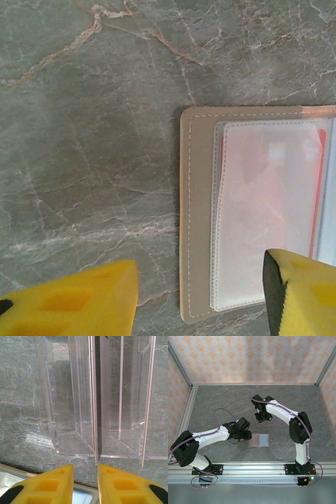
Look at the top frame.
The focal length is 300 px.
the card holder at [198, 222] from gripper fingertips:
1.6 in
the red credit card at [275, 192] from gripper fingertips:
2.5 in
